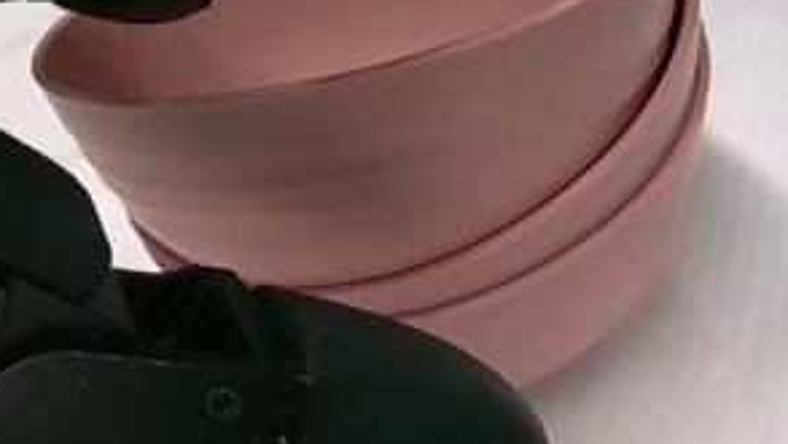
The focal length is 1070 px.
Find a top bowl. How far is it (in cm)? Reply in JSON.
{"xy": [383, 95], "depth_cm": 14.0}
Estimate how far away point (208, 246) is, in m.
0.166
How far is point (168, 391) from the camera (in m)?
0.095
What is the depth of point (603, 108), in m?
0.161
